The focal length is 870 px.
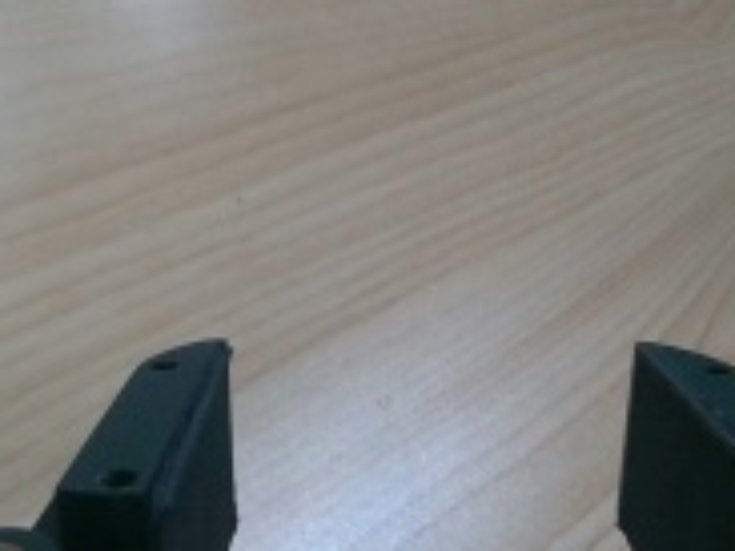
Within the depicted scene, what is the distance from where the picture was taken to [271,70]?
0.908ft

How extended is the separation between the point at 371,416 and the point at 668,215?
0.127 m

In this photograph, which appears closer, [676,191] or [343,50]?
[676,191]

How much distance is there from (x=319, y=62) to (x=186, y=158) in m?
0.070

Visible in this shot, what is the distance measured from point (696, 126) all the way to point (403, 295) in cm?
14.9

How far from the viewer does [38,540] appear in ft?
0.226

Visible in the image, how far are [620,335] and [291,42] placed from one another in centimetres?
14.6

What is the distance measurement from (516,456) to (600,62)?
7.61 inches

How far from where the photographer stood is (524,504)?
6.80 inches

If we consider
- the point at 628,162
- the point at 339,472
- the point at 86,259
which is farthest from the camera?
the point at 628,162

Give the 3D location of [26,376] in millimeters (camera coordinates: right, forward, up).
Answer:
(-68, 172, -20)

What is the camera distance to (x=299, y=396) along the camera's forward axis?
0.182m

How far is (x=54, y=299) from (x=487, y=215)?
0.117 metres

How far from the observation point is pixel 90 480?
0.071m

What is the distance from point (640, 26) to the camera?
358 millimetres

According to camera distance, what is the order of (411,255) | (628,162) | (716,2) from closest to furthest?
(411,255), (628,162), (716,2)

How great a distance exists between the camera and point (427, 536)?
0.162 metres

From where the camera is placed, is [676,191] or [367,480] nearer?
[367,480]

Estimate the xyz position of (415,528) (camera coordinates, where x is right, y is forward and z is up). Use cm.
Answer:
(0.9, 16.3, -4.9)

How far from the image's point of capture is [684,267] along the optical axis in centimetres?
24.3

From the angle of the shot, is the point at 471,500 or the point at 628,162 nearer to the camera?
the point at 471,500

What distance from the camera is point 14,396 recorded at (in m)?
0.168

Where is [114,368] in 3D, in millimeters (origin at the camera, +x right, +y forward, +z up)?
(-52, 178, -19)
